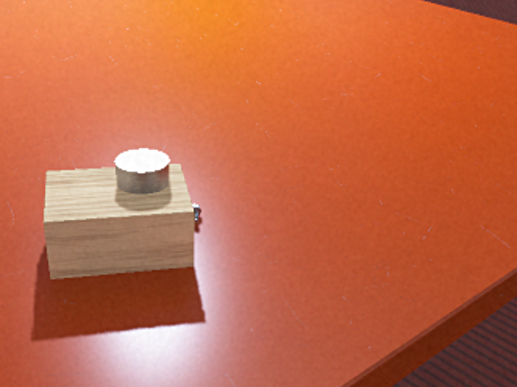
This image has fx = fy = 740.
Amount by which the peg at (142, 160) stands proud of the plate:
1.7 centimeters
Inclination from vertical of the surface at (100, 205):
90°
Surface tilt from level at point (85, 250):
90°
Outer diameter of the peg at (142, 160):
3.7 centimeters
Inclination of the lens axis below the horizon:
28°
